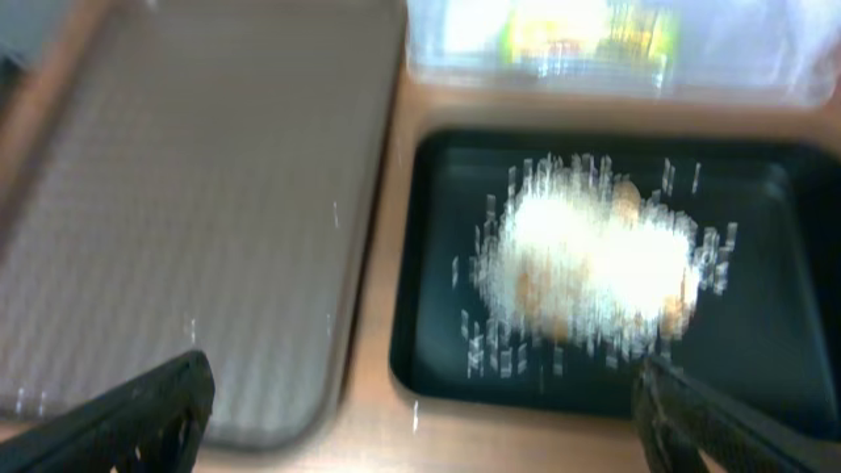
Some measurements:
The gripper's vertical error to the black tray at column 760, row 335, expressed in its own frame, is 9.4 centimeters down.
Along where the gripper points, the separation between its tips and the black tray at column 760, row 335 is 14.2 centimeters.
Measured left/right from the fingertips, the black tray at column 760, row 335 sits 21.2 centimeters right.
